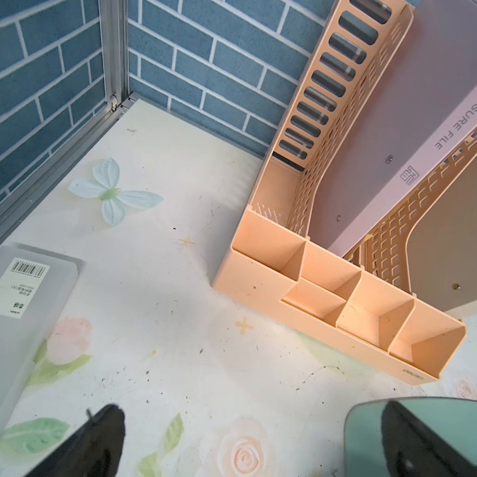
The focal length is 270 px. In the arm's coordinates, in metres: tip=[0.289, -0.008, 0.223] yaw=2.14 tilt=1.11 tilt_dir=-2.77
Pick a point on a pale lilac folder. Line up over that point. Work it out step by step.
Pale lilac folder: pixel (462, 60)
Going straight down, the gripper lands at: (169, 436)
Error right in the image ≈ 0.153 m
Error up in the image ≈ 0.230 m
Image right, in the arm's axes = (cos(yaw), sin(yaw)) = (cos(2.14), sin(2.14)) = (-0.539, 0.842)
Image up, in the arm's axes = (-sin(yaw), cos(yaw)) = (-0.842, -0.539)
Move = error right × image right + error up × image up = 0.153 × (-0.539, 0.842) + 0.230 × (-0.842, -0.539) = (-0.276, 0.005) m
Goal = tip + move = (0.289, -0.008) + (-0.276, 0.005) = (0.013, -0.003) m
Distance to move = √((-0.276)² + 0.005²) = 0.276 m
Lined up already (within 0.02 m)? 0.276 ≥ 0.02, so no
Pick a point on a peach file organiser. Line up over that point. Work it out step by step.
Peach file organiser: pixel (322, 293)
Going straight down, the gripper lands at: (169, 436)
Error right in the image ≈ 0.156 m
Error up in the image ≈ 0.142 m
Image right, in the arm's axes = (cos(yaw), sin(yaw)) = (cos(2.14), sin(2.14)) = (-0.539, 0.842)
Image up, in the arm's axes = (-sin(yaw), cos(yaw)) = (-0.842, -0.539)
Move = error right × image right + error up × image up = 0.156 × (-0.539, 0.842) + 0.142 × (-0.842, -0.539) = (-0.204, 0.055) m
Goal = tip + move = (0.289, -0.008) + (-0.204, 0.055) = (0.085, 0.047) m
Distance to move = √((-0.204)² + 0.055²) = 0.211 m
Lined up already (within 0.02 m)? 0.211 ≥ 0.02, so no
